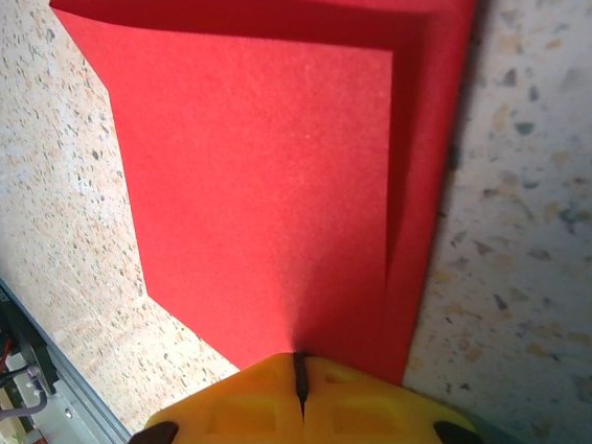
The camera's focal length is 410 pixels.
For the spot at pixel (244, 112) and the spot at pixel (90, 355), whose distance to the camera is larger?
spot at pixel (90, 355)
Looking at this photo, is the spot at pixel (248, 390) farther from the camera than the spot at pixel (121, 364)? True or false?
false
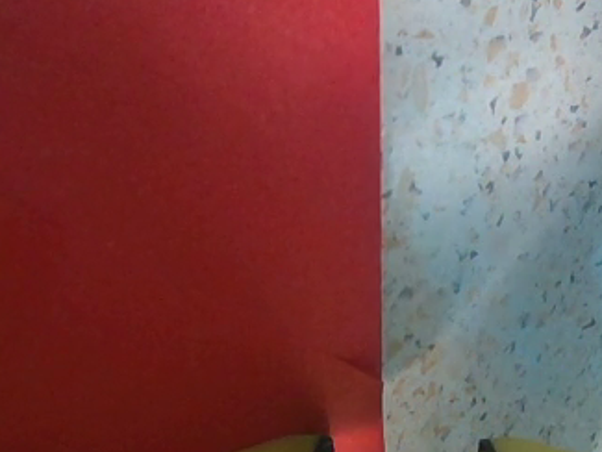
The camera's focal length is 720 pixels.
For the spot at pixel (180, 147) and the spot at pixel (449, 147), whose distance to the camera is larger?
spot at pixel (449, 147)
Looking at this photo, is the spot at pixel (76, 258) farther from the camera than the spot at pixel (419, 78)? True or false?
false
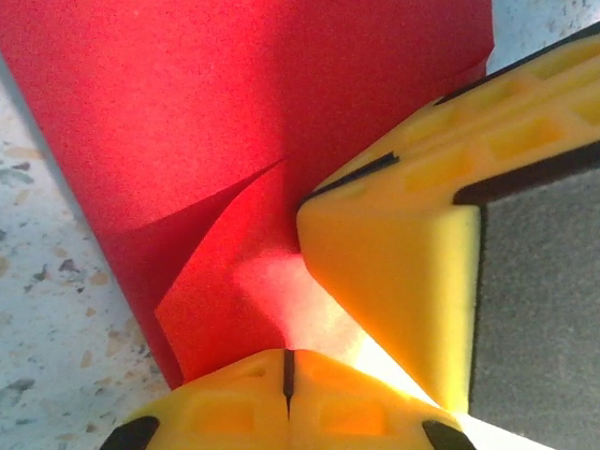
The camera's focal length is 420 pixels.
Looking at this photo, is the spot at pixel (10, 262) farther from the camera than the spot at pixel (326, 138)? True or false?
false
